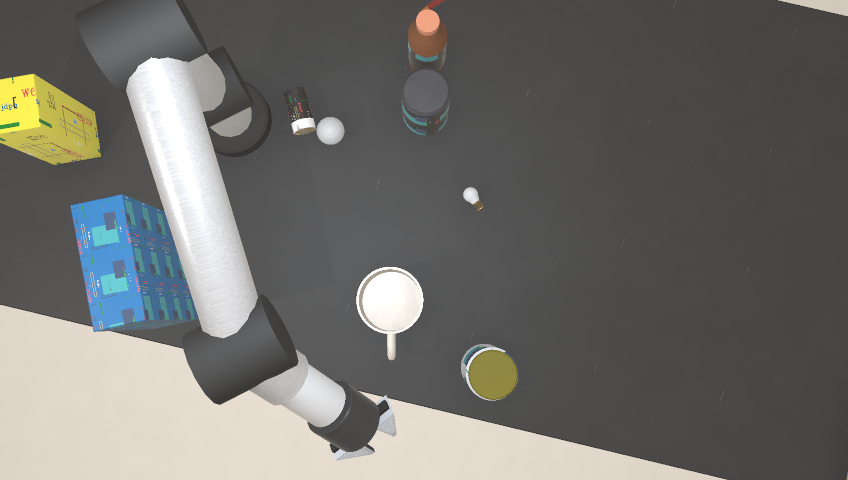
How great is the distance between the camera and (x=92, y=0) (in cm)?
119.8

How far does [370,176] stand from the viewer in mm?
1175

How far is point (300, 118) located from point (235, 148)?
0.332 ft

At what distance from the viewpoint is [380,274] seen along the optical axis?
1.158 m

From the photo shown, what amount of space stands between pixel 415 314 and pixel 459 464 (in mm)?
797

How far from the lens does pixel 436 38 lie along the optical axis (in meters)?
1.057

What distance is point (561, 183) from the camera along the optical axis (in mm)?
1175

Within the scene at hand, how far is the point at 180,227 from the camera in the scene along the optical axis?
0.780 m

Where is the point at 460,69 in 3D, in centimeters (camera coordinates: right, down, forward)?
(5.4, -25.2, 119.0)

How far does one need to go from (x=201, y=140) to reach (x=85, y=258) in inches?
10.65

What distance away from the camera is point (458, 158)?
1178 mm

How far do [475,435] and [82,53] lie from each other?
1.152m

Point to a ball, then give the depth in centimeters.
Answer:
[330,130], 114.1 centimeters

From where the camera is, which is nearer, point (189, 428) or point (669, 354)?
point (669, 354)

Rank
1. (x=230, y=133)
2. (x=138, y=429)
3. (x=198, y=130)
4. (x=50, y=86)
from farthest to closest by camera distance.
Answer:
(x=138, y=429) → (x=230, y=133) → (x=50, y=86) → (x=198, y=130)

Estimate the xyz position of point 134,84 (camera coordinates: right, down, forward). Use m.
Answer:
(-0.269, -0.144, 0.749)

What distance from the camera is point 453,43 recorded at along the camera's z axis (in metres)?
1.194

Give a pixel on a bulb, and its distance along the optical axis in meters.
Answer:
(472, 197), 1.153 meters

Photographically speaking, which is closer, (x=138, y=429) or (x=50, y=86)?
(x=50, y=86)
